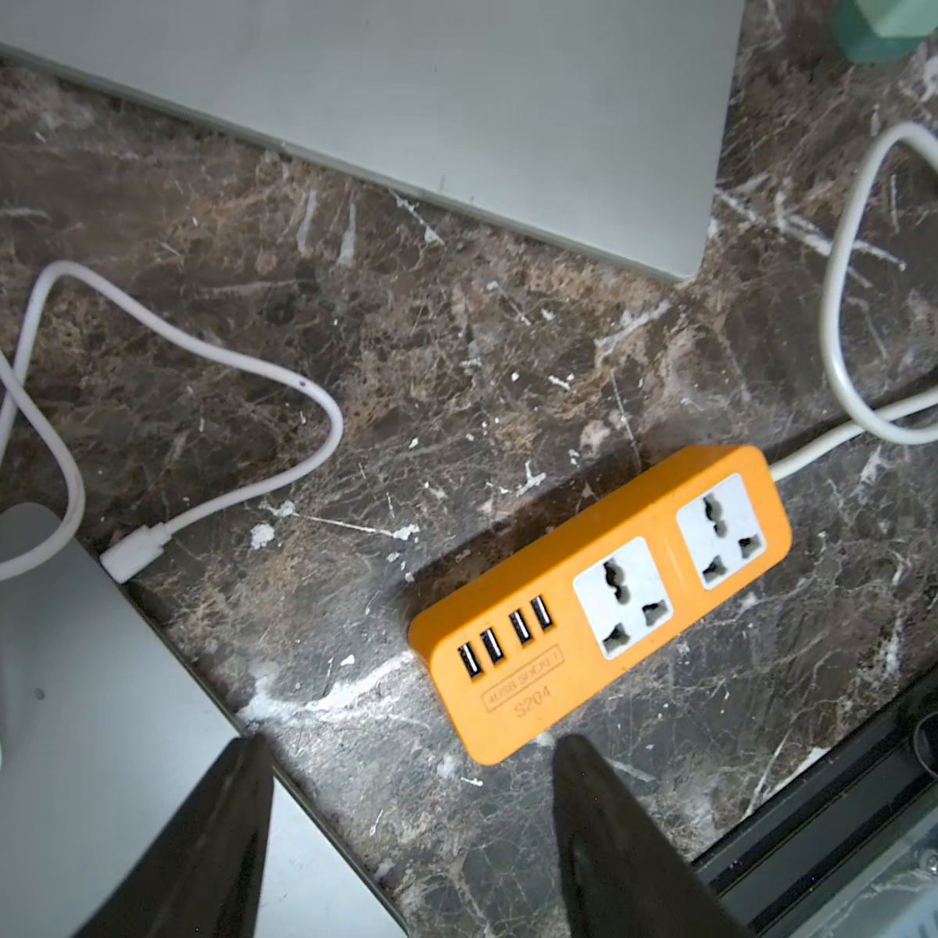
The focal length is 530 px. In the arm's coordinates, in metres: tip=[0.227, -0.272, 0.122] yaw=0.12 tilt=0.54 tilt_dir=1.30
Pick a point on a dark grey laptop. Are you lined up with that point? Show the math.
Dark grey laptop: pixel (28, 731)
Where the gripper would land: (340, 614)
Gap right in the image ≈ -0.102 m
Gap up in the image ≈ -0.028 m
Image right, in the arm's axes = (cos(yaw), sin(yaw)) = (cos(0.12), sin(0.12)) = (0.993, 0.120)
Image up, in the arm's axes = (-sin(yaw), cos(yaw)) = (-0.120, 0.993)
Move = gap right * image right + gap up * image up = -0.102 * (0.993, 0.120) + (-0.028) * (-0.120, 0.993) = (-0.098, -0.040) m
Target = tip + move = (0.227, -0.272) + (-0.098, -0.040) = (0.129, -0.312) m
Distance to move = sqrt((-0.098)^2 + (-0.040)^2) = 0.106 m
Lined up (within 0.02 m)? 0.106 >= 0.02, so no
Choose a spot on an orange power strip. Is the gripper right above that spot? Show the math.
Orange power strip: pixel (605, 601)
Where the gripper would land: (340, 614)
Gap right in the image ≈ 0.097 m
Gap up in the image ≈ 0.005 m
Image right, in the arm's axes = (cos(yaw), sin(yaw)) = (cos(0.12), sin(0.12)) = (0.993, 0.120)
Image up, in the arm's axes = (-sin(yaw), cos(yaw)) = (-0.120, 0.993)
Move = gap right * image right + gap up * image up = 0.097 * (0.993, 0.120) + 0.005 * (-0.120, 0.993) = (0.096, 0.017) m
Target = tip + move = (0.227, -0.272) + (0.096, 0.017) = (0.323, -0.255) m
Distance to move = sqrt(0.096^2 + 0.017^2) = 0.097 m
Lined up (within 0.02 m)? 0.097 >= 0.02, so no
